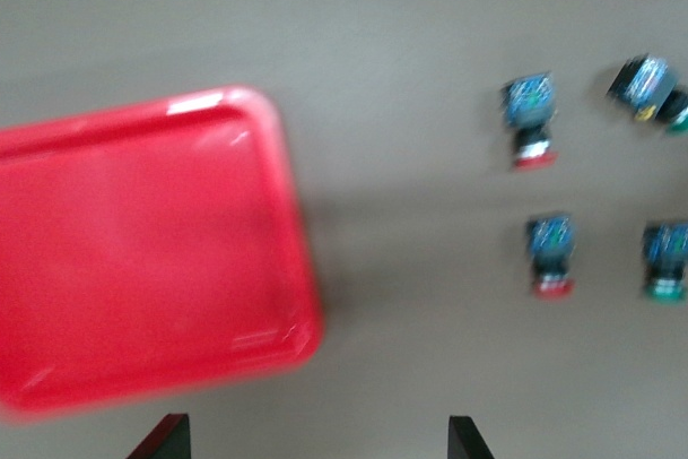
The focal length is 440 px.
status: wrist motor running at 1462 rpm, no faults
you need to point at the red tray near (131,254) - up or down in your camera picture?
up
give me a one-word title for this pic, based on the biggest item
Tray
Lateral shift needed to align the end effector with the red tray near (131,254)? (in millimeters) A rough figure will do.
left 198
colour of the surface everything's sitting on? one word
grey
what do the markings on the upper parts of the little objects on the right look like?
shiny, mottled blue patches
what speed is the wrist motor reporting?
The wrist motor is reporting 1462 rpm.
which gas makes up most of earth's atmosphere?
nitrogen
